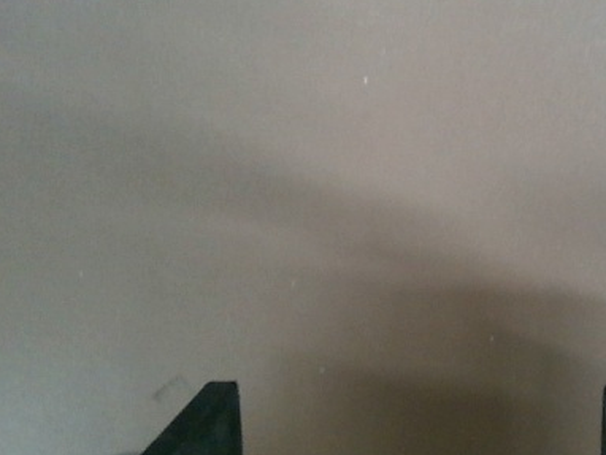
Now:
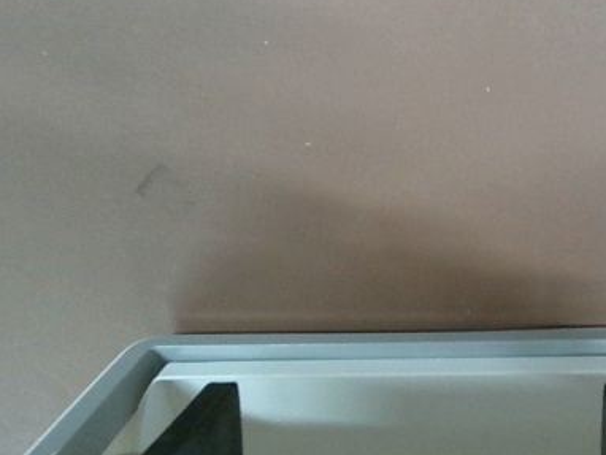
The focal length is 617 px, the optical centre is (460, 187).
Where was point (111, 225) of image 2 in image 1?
[123, 424]
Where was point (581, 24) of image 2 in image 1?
[580, 291]
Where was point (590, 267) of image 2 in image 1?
out of view
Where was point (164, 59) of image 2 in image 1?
[194, 287]
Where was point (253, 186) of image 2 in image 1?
[265, 400]
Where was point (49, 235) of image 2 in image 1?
[60, 428]
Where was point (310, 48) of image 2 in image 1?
[333, 290]
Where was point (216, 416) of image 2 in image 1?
on the gripper
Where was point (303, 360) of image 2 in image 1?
out of view
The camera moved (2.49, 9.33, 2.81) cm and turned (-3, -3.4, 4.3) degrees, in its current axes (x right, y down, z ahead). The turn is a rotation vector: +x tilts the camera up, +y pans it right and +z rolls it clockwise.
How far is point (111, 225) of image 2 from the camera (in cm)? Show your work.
In image 1: (123, 424)
Lens distortion: small
With the camera's turn undone = (123, 424) rotated by (3, 3.4, -4.3) degrees = (191, 403)
Shift in y = 403 - 225 = 178 px
Pixels from centre = 403 - 187 = 216 px
Depth = (focal length * move down - pixels from centre * move ahead) / shift = (617 * 9.33 - 216 * 2.81) / 178 = (5756.61 - 606.96) / 178 = 5149.65 / 178 = 28.9 cm
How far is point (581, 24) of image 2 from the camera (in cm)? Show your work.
In image 1: (580, 291)
Lens distortion: small
With the camera's turn undone = (580, 291) rotated by (3, 3.4, -4.3) degrees = (624, 249)
Shift in y = 249 - 24 = 225 px
Pixels from centre = 249 - 187 = 62 px
Depth = (focal length * move down - pixels from centre * move ahead) / shift = (617 * 9.33 - 62 * 2.81) / 225 = (5756.61 - 174.22) / 225 = 5582.39 / 225 = 24.8 cm
